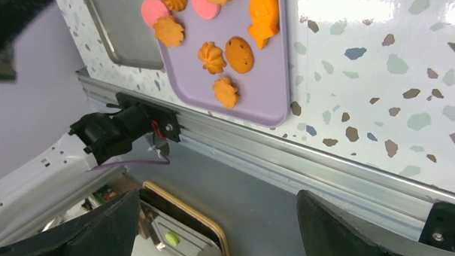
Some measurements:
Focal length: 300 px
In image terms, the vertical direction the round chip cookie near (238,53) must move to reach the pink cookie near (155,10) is up.
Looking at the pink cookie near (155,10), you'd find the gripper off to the right in this shot.
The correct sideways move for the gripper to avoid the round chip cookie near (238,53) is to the left.
